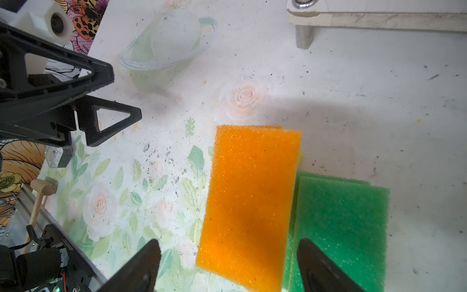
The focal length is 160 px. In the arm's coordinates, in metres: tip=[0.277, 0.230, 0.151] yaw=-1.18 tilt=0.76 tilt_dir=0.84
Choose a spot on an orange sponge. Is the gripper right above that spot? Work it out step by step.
Orange sponge: pixel (245, 225)
Going straight down, the gripper lands at: (246, 232)
Offset right in the image ≈ -0.001 m
Offset up in the image ≈ 0.005 m
Image right, in the arm's axes = (cos(yaw), sin(yaw)) = (cos(-1.18), sin(-1.18)) = (0.381, -0.925)
Image up, in the arm's axes = (-sin(yaw), cos(yaw)) = (0.925, 0.381)
Move = offset right × image right + offset up × image up = -0.001 × (0.381, -0.925) + 0.005 × (0.925, 0.381) = (0.004, 0.003) m
Target = tip + move = (0.277, 0.230) + (0.004, 0.003) = (0.281, 0.233) m
Length of the move = √(0.004² + 0.003²) = 0.005 m
Lined up (within 0.02 m)? 0.005 < 0.02, so yes
